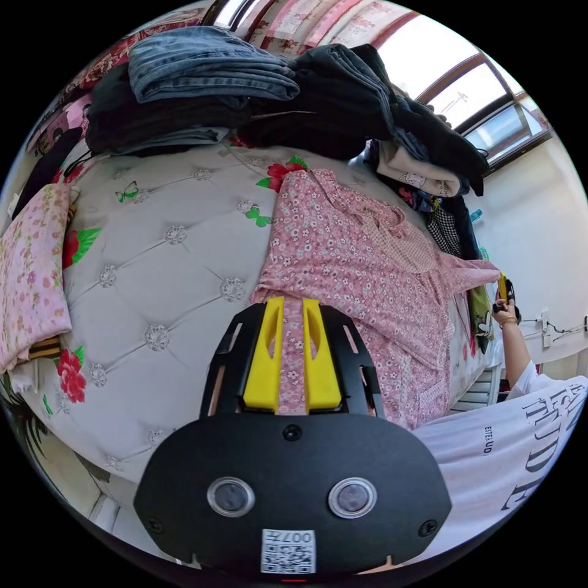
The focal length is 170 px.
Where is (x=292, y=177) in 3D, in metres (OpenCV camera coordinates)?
(-0.007, -0.232, 0.283)

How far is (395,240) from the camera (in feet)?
1.28

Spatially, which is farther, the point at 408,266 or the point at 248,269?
the point at 408,266

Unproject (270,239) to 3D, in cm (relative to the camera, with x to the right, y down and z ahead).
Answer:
(-4.3, -9.8, 27.3)

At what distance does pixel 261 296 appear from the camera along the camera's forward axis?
229mm

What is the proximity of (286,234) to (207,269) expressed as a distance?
0.431ft

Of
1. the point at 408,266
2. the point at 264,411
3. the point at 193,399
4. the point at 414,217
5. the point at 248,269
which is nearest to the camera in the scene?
the point at 264,411

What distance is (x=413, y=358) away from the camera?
330 millimetres

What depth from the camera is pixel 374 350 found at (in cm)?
28.6

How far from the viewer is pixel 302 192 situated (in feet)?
0.94

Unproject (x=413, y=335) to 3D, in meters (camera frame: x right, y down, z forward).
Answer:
(0.262, 0.080, 0.329)

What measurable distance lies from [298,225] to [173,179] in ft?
0.86

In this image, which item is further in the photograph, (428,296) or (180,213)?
(428,296)

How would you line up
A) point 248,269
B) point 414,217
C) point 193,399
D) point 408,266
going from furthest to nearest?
point 414,217 > point 408,266 > point 248,269 > point 193,399

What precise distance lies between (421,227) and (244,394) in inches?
29.86

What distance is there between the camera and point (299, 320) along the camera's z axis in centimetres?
24.5

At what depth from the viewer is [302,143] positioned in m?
0.35

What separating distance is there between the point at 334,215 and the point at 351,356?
1.052ft

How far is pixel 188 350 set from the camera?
0.19m

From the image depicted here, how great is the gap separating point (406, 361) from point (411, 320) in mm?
91

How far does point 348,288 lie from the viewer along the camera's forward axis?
0.928ft

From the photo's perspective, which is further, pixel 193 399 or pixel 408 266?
pixel 408 266

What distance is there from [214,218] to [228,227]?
0.100 ft
